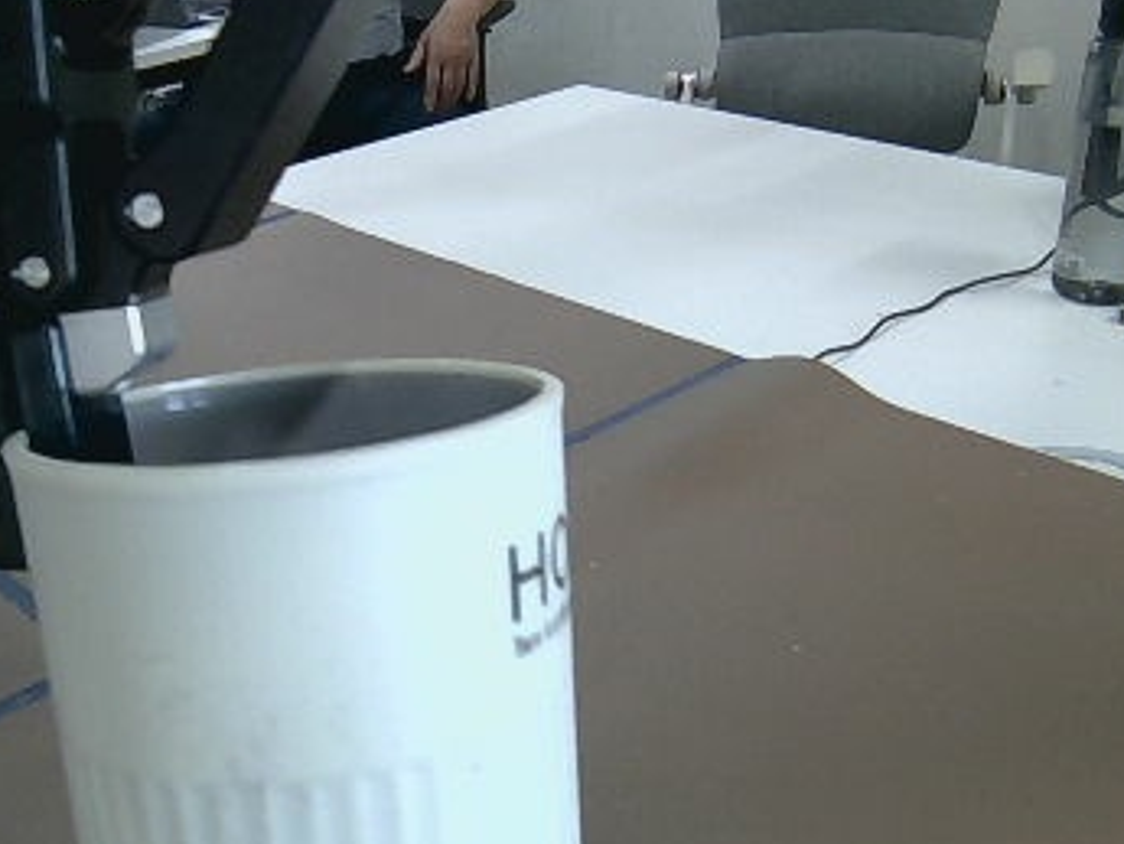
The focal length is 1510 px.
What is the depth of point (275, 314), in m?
0.920
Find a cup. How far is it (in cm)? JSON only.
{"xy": [304, 611], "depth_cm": 21.4}
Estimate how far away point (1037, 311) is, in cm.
110.4
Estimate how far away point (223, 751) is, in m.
0.222
